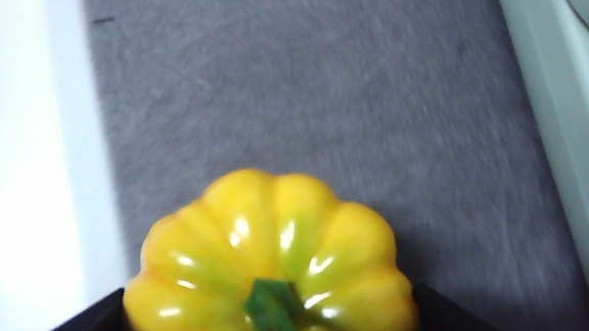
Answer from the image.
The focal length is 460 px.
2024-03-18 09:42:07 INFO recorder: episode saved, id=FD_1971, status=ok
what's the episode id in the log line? FD_1971
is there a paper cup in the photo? no, there isn't one
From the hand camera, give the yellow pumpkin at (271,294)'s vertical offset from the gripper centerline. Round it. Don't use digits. up by two centimetres
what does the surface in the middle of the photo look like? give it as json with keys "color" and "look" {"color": "dark grey", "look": "flat and fabric-like"}
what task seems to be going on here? picking up or placing a toy pumpkin
